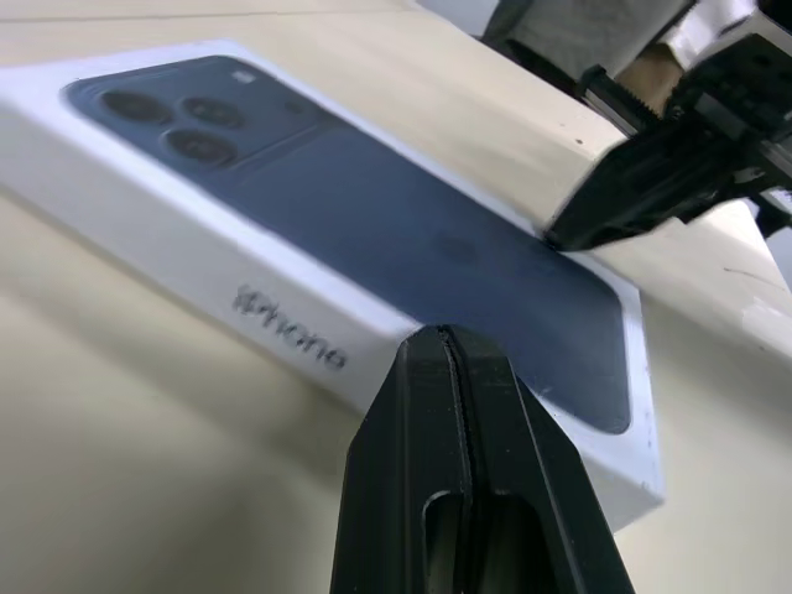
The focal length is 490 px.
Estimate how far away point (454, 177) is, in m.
0.180
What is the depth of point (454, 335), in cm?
8.6
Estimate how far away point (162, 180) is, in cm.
10.5
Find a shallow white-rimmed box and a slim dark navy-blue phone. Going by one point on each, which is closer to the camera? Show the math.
Shallow white-rimmed box: at (220, 240), depth ≈ 10.2 cm
Slim dark navy-blue phone: at (213, 93), depth ≈ 14.5 cm
Depths: 10.2 < 14.5
Answer: shallow white-rimmed box
